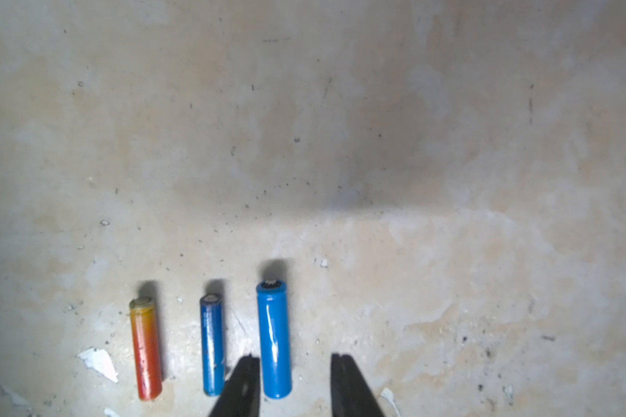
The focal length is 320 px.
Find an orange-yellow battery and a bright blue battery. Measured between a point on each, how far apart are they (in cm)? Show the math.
Orange-yellow battery: at (143, 311), depth ~ 14.0 cm
Bright blue battery: at (270, 289), depth ~ 14.2 cm
Difference in the image plane ~ 5.6 cm
Depth difference = 14.2 - 14.0 = 0.2 cm
Straight-line distance = sqrt(difference in the image plane**2 + depth difference**2) = sqrt(5.6**2 + 0.2**2) = 5.6 cm
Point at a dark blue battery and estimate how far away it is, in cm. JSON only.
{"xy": [210, 303], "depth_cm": 14.3}
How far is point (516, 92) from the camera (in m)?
0.153
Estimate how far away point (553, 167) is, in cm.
15.9
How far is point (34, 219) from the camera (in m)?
0.140
